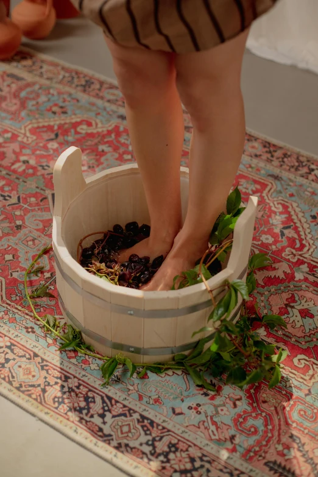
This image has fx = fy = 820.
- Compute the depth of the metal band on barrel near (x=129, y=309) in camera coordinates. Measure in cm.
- Approximately 163.0 cm.
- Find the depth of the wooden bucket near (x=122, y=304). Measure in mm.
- Approximately 1628 mm.
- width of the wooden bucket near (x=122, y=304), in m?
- Approximately 0.463 m.
